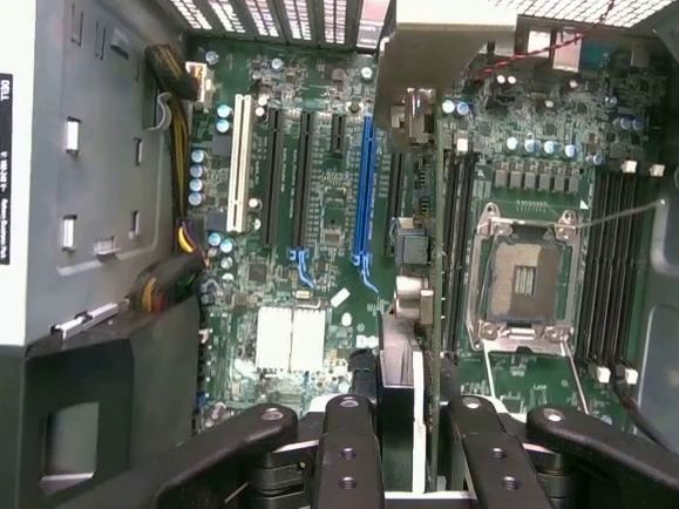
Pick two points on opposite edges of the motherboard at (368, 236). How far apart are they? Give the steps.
Actual size ≈ 30.7 cm
Edge pixels: (204, 235), (646, 240)
Size in the image = √((646 − 204)² + (240 − 235)²) = 442 px
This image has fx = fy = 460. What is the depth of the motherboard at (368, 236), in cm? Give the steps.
Depth = focal length × actual size ÷ size in the image = 460 × 30.7 ÷ 442 = 32.0 cm
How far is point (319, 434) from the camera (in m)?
0.10
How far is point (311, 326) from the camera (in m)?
0.31
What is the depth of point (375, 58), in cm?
30.5
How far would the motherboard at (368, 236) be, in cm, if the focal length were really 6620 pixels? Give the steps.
Depth = focal length × actual size ÷ size in the image = 6620 × 30.7 ÷ 442 = 459.8 cm
